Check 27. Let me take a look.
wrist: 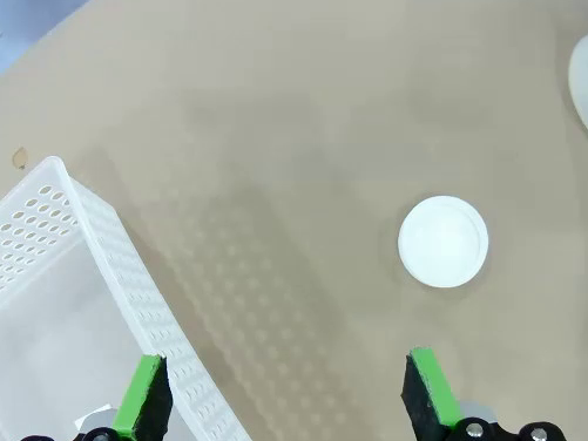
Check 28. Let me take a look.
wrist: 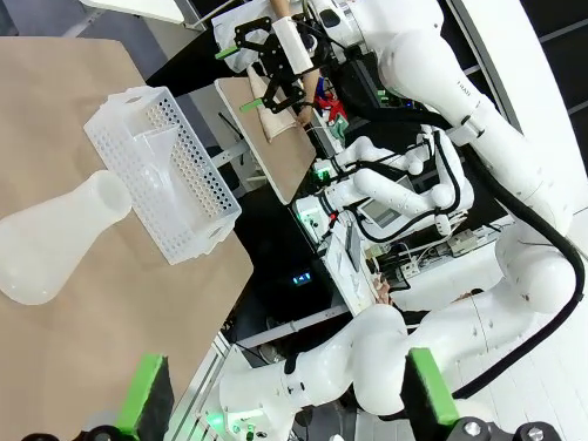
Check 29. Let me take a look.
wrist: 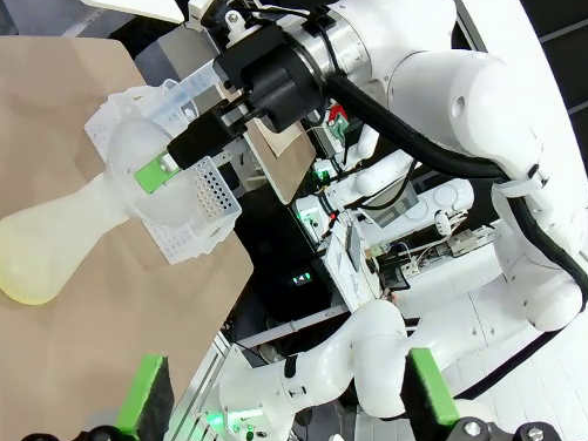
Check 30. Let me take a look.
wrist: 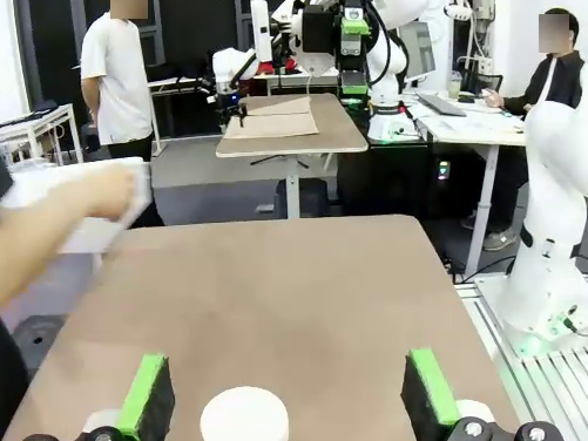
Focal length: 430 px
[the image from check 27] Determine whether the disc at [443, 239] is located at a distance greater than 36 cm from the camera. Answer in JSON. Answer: {"value": false}
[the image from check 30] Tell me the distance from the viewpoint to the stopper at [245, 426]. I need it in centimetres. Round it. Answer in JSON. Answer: {"value_cm": 22}
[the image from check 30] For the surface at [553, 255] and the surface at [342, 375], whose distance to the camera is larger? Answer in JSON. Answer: {"value": "surface at [553, 255]"}
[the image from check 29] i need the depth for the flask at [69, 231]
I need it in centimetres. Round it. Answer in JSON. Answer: {"value_cm": 35}
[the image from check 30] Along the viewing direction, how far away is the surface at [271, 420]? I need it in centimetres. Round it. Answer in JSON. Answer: {"value_cm": 23}
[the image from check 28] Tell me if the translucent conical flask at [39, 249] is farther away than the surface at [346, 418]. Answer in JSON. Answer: {"value": false}
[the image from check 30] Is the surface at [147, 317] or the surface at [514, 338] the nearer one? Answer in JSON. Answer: {"value": "surface at [147, 317]"}
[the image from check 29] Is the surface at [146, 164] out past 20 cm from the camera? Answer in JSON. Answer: {"value": true}
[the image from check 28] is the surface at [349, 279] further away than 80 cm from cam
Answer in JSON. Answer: {"value": true}
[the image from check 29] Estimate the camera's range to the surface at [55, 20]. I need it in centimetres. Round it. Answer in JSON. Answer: {"value_cm": 205}
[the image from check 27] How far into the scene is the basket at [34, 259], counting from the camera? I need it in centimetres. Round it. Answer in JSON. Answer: {"value_cm": 25}
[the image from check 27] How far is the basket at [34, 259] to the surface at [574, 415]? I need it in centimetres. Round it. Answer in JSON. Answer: {"value_cm": 38}
